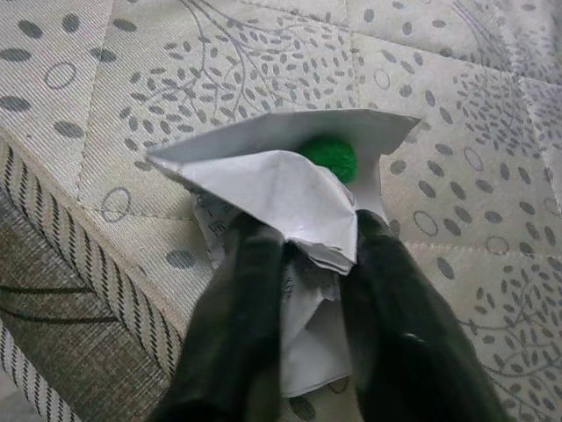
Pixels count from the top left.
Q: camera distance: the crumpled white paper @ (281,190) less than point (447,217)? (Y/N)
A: Y
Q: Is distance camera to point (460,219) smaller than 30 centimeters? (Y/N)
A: Y
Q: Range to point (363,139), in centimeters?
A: 12.2 centimeters
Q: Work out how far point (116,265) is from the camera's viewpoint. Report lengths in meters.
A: 0.095 meters
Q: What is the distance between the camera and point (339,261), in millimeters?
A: 79 millimeters
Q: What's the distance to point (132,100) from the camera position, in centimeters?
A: 11.4 centimeters
